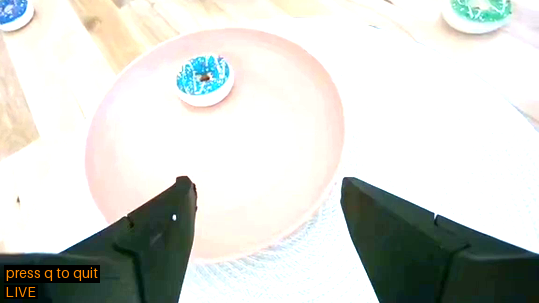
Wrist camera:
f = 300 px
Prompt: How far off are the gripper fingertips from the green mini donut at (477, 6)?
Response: around 0.271 m

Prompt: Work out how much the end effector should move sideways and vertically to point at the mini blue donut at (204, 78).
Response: left 0.038 m, up 0.015 m

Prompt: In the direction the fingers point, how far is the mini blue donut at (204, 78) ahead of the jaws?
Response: around 0.153 m

